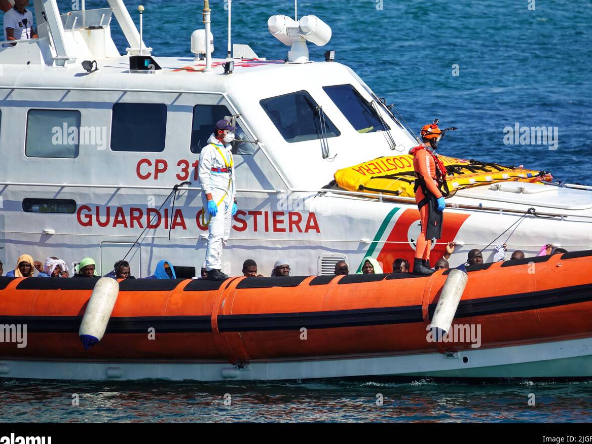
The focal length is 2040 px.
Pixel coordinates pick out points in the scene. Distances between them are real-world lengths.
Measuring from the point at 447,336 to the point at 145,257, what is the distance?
362cm

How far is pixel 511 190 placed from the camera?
19.1m

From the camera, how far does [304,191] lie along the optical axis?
1811 centimetres

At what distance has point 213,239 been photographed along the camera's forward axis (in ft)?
57.2

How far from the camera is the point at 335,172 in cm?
1894

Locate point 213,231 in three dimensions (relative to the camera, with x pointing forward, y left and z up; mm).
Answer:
(17378, 703, -84)

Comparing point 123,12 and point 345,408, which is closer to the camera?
point 345,408

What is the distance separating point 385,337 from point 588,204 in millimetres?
2561

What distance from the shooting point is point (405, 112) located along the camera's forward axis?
136 feet

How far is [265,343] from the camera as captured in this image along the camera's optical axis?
56.6 feet

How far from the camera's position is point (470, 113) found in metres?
41.2

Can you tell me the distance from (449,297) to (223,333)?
7.17 ft

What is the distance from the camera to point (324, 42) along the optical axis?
20.9m

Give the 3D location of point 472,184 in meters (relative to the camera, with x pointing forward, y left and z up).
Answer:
(19.21, -1.66, 0.35)

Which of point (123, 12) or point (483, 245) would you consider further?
point (123, 12)

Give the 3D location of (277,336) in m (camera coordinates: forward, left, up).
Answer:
(17.12, 0.16, -0.96)

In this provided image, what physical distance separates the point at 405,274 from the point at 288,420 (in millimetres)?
1634

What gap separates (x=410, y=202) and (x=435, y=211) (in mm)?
1138

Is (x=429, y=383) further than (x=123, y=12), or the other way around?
(x=123, y=12)

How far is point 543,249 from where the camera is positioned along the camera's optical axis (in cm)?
1735

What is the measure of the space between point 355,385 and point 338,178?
2071mm
